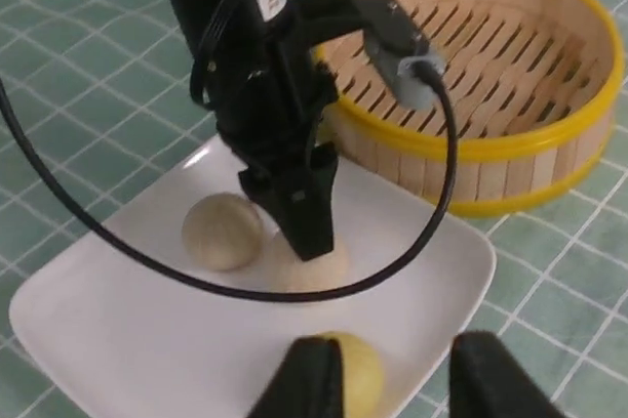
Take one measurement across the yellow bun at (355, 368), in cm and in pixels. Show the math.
True size ~ 4.9 cm
Edge pixels: (345, 332), (370, 416)
Size in the image = sqrt((370 - 345)**2 + (416 - 332)**2) = 88 px
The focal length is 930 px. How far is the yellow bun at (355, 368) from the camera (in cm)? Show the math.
Distance = focal length * true size / size in the image = 930 * 4.9 / 88 = 51.8 cm
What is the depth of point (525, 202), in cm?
64.5
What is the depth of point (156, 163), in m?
0.709
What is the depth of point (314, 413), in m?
0.094
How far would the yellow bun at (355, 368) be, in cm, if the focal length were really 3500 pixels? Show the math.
Distance = focal length * true size / size in the image = 3500 * 4.9 / 88 = 194.9 cm
